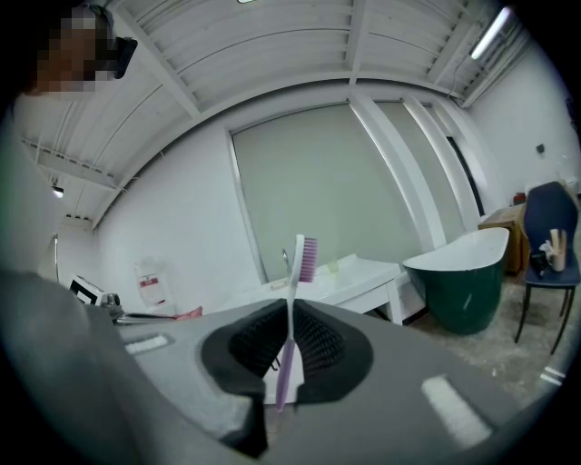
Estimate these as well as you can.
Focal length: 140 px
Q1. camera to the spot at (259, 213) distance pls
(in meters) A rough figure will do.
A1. Its depth is about 1.18 meters.

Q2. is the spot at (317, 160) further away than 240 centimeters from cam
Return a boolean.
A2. False

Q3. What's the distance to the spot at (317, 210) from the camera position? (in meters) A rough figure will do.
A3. Approximately 1.17 meters.

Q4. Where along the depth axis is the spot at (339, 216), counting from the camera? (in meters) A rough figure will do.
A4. Roughly 1.16 meters.

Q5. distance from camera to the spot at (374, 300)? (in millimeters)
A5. Looks like 520 millimeters.

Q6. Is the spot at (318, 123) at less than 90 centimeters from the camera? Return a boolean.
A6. False

